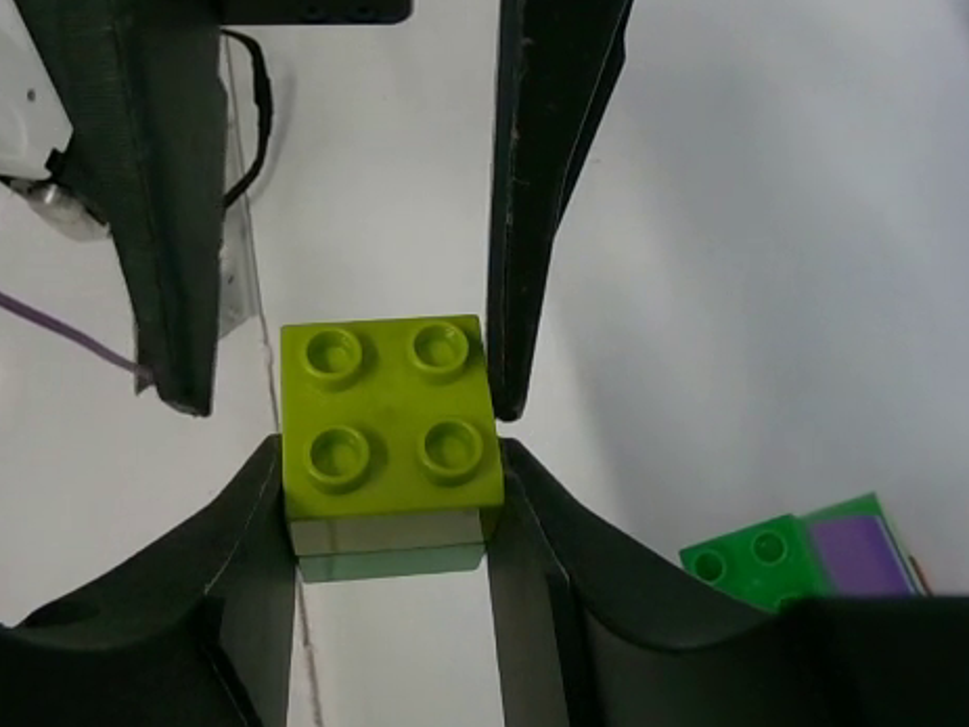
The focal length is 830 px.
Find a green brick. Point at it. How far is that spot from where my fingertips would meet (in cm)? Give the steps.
Where the fingertips would meet: pixel (395, 461), depth ≈ 14.9 cm
Green brick: pixel (392, 466), depth ≈ 11.9 cm
Forward = object depth − fingertip depth = 11.9 − 14.9 = -3.0 cm
Right of the fingertips ≈ 0.0 cm
Down from the fingertips ≈ -0.4 cm
Total distance = √(forward² + right² + down²) = √((-3.0)² + 0.0² + (-0.4)²) = 3.0 cm
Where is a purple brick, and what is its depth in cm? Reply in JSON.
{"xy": [859, 552], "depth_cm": 21.7}
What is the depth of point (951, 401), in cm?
31.0
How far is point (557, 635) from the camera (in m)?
0.080
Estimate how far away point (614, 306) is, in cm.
41.0
